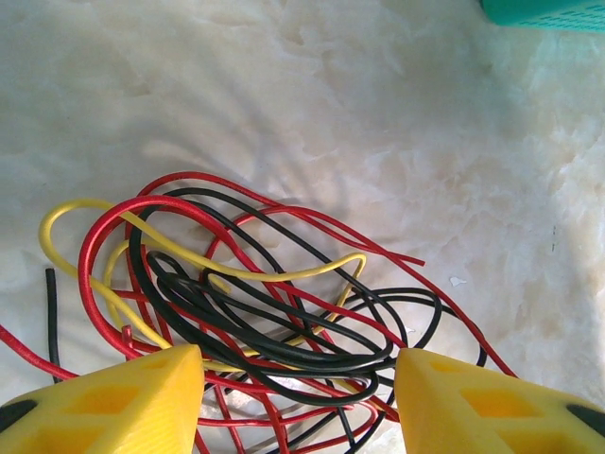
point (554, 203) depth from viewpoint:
30.3 cm
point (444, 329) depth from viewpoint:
25.1 cm
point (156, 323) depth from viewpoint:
17.1 cm
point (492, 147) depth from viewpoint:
26.8 cm
